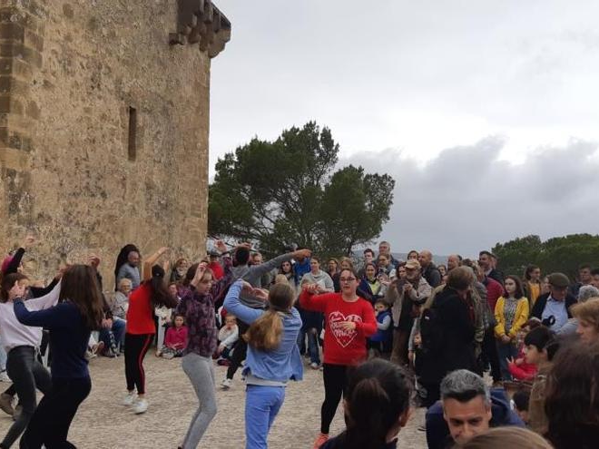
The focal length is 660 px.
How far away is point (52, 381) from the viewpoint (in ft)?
14.0

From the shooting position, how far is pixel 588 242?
106 feet

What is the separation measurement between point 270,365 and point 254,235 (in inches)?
971

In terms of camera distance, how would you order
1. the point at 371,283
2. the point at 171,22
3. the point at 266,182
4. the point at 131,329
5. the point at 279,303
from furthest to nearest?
the point at 266,182
the point at 171,22
the point at 371,283
the point at 131,329
the point at 279,303

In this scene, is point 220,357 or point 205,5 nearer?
point 220,357

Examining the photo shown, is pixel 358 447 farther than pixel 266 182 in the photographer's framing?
No

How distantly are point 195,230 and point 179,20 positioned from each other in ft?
15.3

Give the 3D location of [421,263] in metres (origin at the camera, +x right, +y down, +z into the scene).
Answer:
(1.75, 0.56, 9.35)

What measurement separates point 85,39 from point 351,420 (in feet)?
32.8

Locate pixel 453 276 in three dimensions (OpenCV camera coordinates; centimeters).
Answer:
(127, 43, 537)

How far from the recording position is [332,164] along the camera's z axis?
32.5 metres

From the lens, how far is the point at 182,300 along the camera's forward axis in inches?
227

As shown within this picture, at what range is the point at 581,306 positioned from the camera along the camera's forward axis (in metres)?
3.52

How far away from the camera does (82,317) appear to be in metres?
4.30

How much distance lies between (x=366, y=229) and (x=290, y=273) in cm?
1866

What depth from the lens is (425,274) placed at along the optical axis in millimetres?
9151

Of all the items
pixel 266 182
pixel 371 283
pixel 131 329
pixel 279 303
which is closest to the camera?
pixel 279 303

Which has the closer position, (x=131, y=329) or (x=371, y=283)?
(x=131, y=329)

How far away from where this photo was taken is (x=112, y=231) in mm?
11818

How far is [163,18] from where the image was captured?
44.3 ft

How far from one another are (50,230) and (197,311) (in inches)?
209

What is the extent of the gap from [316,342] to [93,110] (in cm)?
532

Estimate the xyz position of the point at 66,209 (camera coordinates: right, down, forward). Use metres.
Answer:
(-3.61, -0.24, 10.47)
